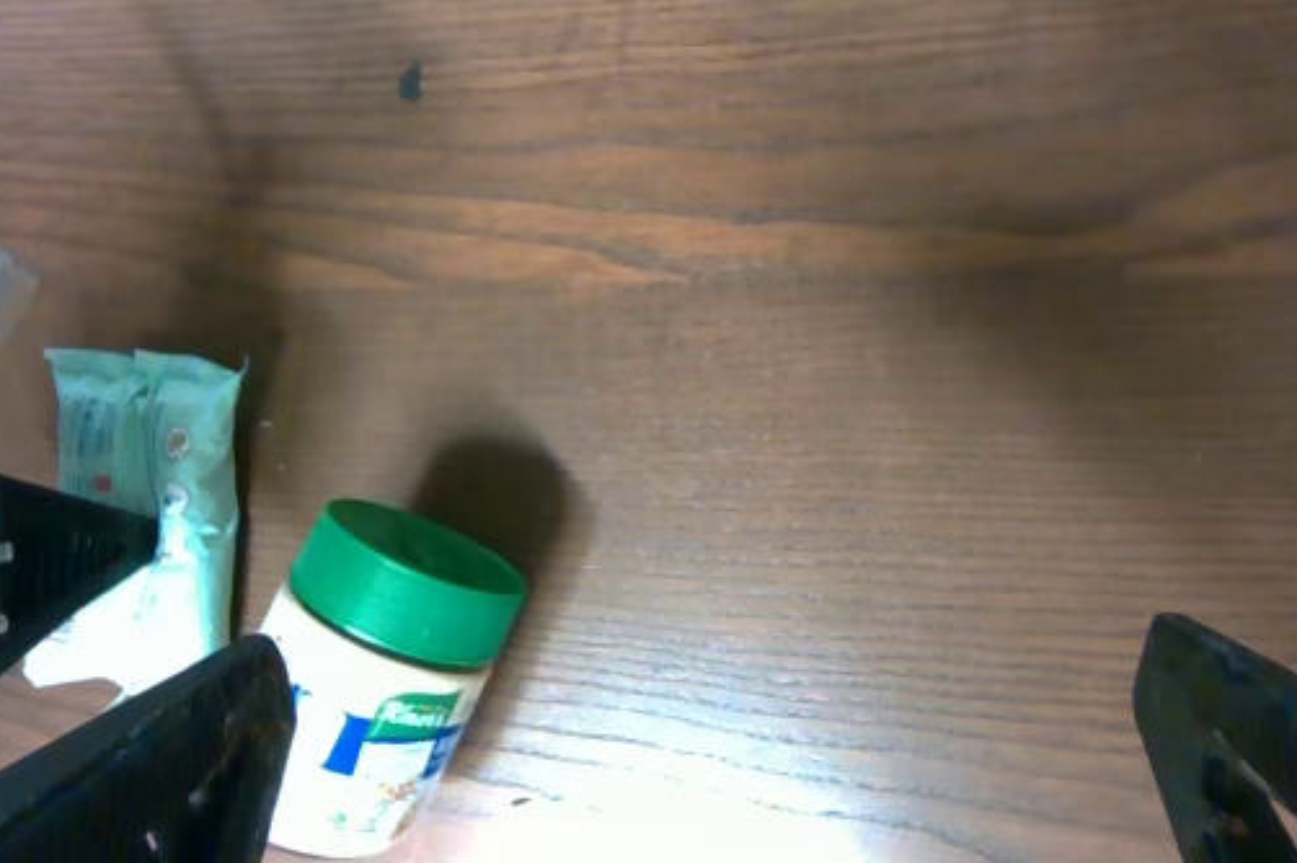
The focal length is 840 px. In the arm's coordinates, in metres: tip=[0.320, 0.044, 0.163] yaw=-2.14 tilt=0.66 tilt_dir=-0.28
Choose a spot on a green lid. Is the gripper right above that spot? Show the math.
Green lid: at (414, 590)
Going straight down, the gripper lands at: (818, 617)
Gap right in the image ≈ -0.103 m
Gap up in the image ≈ 0.007 m
Image right, in the arm's axes = (cos(yaw), sin(yaw)) = (cos(-2.14), sin(-2.14)) = (-0.539, -0.842)
Image up, in the arm's axes = (-sin(yaw), cos(yaw)) = (0.842, -0.539)
Move = gap right × image right + gap up × image up = -0.103 × (-0.539, -0.842) + 0.007 × (0.842, -0.539) = (0.061, 0.083) m
Target = tip + move = (0.320, 0.044) + (0.061, 0.083) = (0.381, 0.127) m
Length of the move = √(0.061² + 0.083²) = 0.103 m
Lined up (within 0.02 m)? 0.103 ≥ 0.02, so no
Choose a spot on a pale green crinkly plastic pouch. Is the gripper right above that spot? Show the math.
Pale green crinkly plastic pouch: at (145, 425)
Going straight down, the gripper lands at: (818, 617)
Gap right in the image ≈ -0.230 m
Gap up in the image ≈ 0.061 m
Image right, in the arm's axes = (cos(yaw), sin(yaw)) = (cos(-2.14), sin(-2.14)) = (-0.539, -0.842)
Image up, in the arm's axes = (-sin(yaw), cos(yaw)) = (0.842, -0.539)
Move = gap right × image right + gap up × image up = -0.230 × (-0.539, -0.842) + 0.061 × (0.842, -0.539) = (0.175, 0.161) m
Target = tip + move = (0.320, 0.044) + (0.175, 0.161) = (0.495, 0.205) m
Length of the move = √(0.175² + 0.161²) = 0.238 m
Lined up (within 0.02 m)? 0.238 ≥ 0.02, so no
